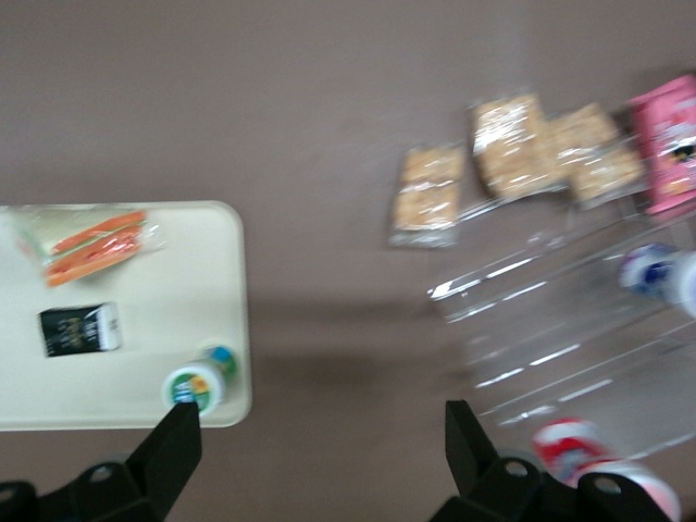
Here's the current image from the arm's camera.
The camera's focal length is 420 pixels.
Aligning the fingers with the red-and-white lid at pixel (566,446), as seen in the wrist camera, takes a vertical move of 10.8 centimeters down.
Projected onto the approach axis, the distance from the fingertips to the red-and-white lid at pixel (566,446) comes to 15.0 centimeters.
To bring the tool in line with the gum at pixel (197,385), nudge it left.
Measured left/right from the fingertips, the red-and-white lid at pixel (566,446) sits 17.2 centimeters right.
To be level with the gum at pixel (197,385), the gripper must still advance 25.7 centimeters.
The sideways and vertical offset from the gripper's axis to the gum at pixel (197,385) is 15.0 centimeters left and 10.7 centimeters down.
